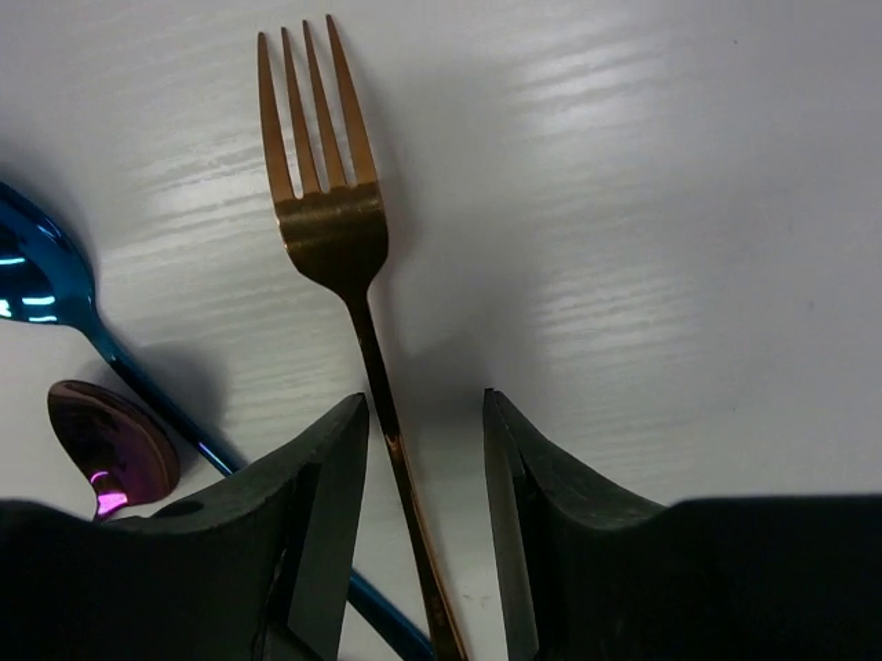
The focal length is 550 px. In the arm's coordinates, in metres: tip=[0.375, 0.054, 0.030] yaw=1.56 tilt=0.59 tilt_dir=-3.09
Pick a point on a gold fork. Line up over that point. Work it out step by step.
Gold fork: pixel (332, 227)
Going straight down, the gripper lands at: (425, 398)
Gap right in the image ≈ -0.019 m
Gap up in the image ≈ 0.049 m
Image right, in the arm's axes = (cos(yaw), sin(yaw)) = (cos(1.56), sin(1.56)) = (0.011, 1.000)
Image up, in the arm's axes = (-sin(yaw), cos(yaw)) = (-1.000, 0.011)
Move = gap right * image right + gap up * image up = -0.019 * (0.011, 1.000) + 0.049 * (-1.000, 0.011) = (-0.049, -0.018) m
Goal = tip + move = (0.375, 0.054) + (-0.049, -0.018) = (0.326, 0.036) m
Distance to move = sqrt((-0.049)^2 + (-0.018)^2) = 0.052 m
Lined up to begin with (within 0.02 m)? 0.052 >= 0.02, so no
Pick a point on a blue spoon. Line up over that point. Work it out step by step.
Blue spoon: pixel (47, 281)
Going straight down, the gripper lands at: (425, 398)
Gap right in the image ≈ -0.093 m
Gap up in the image ≈ 0.036 m
Image right, in the arm's axes = (cos(yaw), sin(yaw)) = (cos(1.56), sin(1.56)) = (0.011, 1.000)
Image up, in the arm's axes = (-sin(yaw), cos(yaw)) = (-1.000, 0.011)
Move = gap right * image right + gap up * image up = -0.093 * (0.011, 1.000) + 0.036 * (-1.000, 0.011) = (-0.037, -0.093) m
Goal = tip + move = (0.375, 0.054) + (-0.037, -0.093) = (0.338, -0.039) m
Distance to move = sqrt((-0.037)^2 + (-0.093)^2) = 0.100 m
Lined up to begin with (within 0.02 m)? 0.100 >= 0.02, so no
